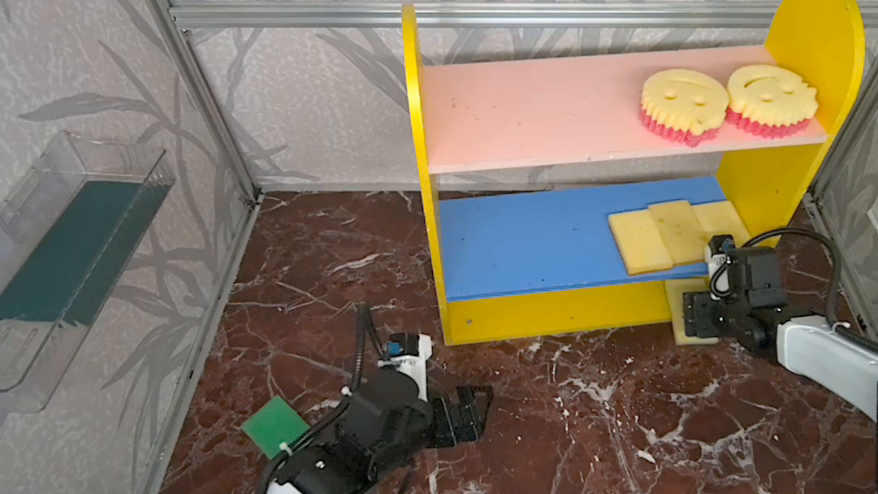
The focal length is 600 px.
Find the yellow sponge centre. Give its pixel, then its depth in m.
(681, 232), 0.950 m
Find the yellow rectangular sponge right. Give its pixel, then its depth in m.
(720, 219), 0.971 m
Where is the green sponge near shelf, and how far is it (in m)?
(672, 288), 1.030 m
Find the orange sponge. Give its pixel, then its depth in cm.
(637, 236), 95.2 cm
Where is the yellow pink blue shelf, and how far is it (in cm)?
(525, 172), 126.7 cm
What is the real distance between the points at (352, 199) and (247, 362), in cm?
38.9
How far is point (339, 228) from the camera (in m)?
1.179
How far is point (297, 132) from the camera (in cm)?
117.1
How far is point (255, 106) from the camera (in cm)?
112.0
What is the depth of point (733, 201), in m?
0.993
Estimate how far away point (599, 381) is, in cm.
96.6
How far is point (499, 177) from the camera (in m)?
1.271
